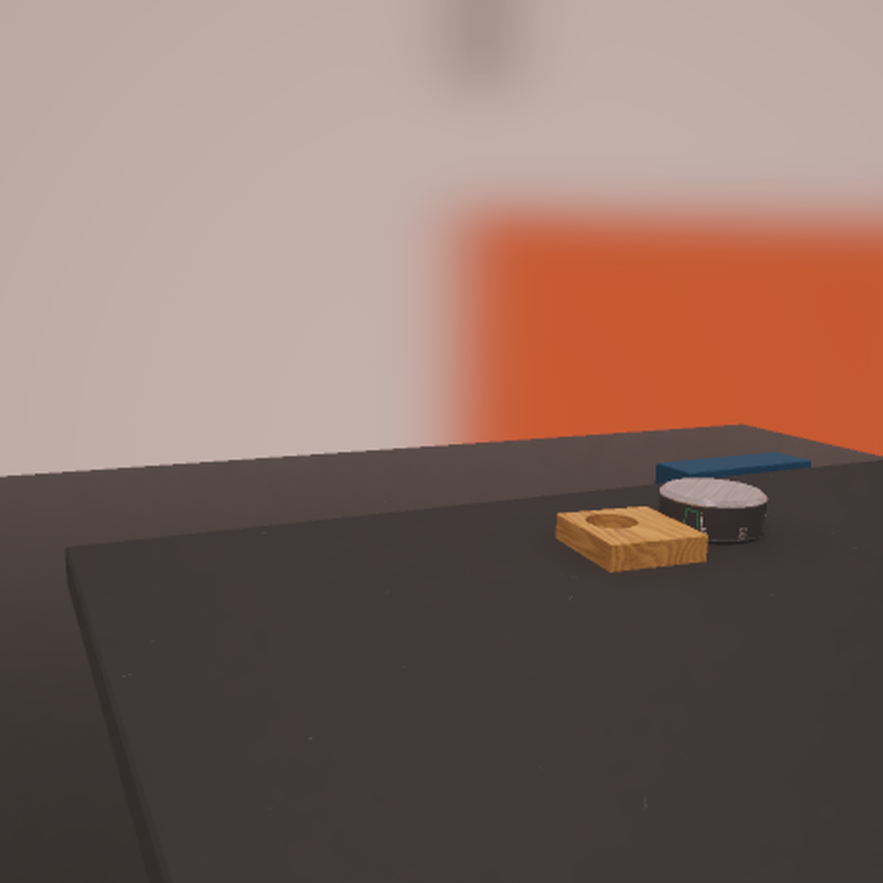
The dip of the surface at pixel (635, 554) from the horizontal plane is 89°.
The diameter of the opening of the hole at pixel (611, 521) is 40mm.
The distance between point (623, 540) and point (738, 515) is 112mm.
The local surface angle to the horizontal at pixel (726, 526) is 90°.
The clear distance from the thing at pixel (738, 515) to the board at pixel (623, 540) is 8mm.
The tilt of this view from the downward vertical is 79°.
